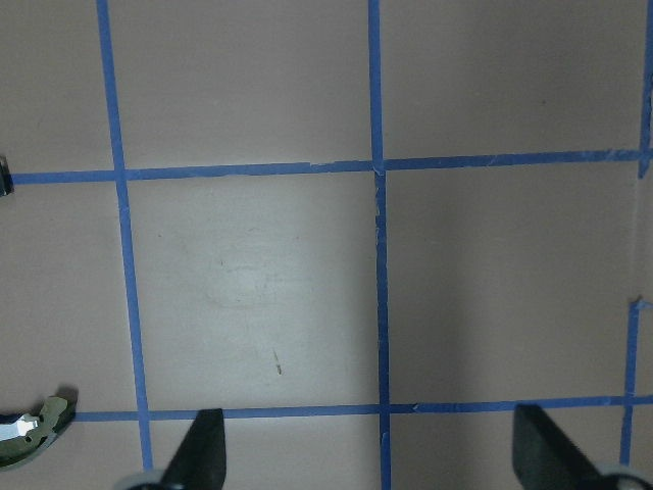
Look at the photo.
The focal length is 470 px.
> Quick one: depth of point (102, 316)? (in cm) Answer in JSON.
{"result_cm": 46.0}
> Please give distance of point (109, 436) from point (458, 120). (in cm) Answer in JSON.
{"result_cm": 46.0}
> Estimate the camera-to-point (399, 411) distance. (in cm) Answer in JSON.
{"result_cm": 47.2}
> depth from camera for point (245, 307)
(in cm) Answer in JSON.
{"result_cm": 45.7}
